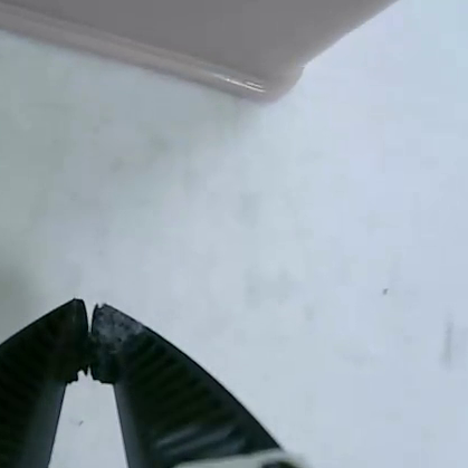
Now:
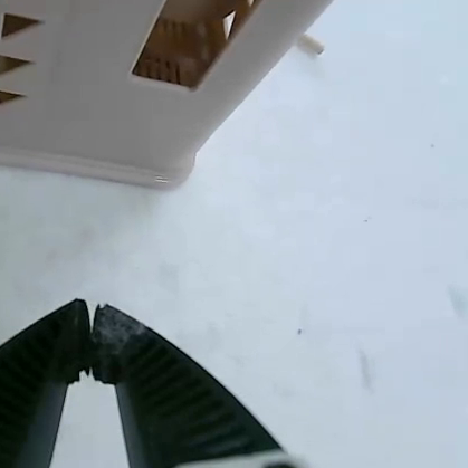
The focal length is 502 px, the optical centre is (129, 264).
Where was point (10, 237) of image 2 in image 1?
[70, 141]
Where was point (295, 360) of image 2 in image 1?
[373, 323]
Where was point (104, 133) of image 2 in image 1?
[201, 21]
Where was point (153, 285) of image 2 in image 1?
[227, 218]
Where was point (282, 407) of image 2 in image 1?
[347, 373]
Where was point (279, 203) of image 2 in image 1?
[392, 132]
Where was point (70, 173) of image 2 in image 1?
[149, 67]
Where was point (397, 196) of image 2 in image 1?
out of view
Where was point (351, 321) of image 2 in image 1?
[446, 285]
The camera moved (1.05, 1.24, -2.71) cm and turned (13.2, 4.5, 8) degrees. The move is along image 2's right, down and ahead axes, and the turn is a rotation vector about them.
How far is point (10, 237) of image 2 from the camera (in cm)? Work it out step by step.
In image 1: (70, 141)
Lens distortion: small
With the camera's turn undone = (70, 141) rotated by (-13.2, -4.5, -8) degrees = (23, 270)
Disparity in y = 270 - 237 = 33 px
Pixels from centre = 270 - 264 = 6 px
Depth = (focal length * move down - pixels from centre * move ahead) / disparity = (502 * 1.24 - 6 * (-2.71)) / 33 = (622.48 - (-16.26)) / 33 = 638.74 / 33 = 19.4 cm
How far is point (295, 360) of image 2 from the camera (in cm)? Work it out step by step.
In image 1: (373, 323)
Lens distortion: small
With the camera's turn undone = (373, 323) rotated by (-13.2, -4.5, -8) degrees = (350, 408)
Disparity in x = 350 - 295 = 55 px
Pixels from centre = 350 - 129 = 221 px
Depth = (focal length * move right - pixels from centre * move ahead) / disparity = (502 * 1.05 - 221 * (-2.71)) / 55 = (527.1 - (-598.91)) / 55 = 1126.01 / 55 = 20.5 cm
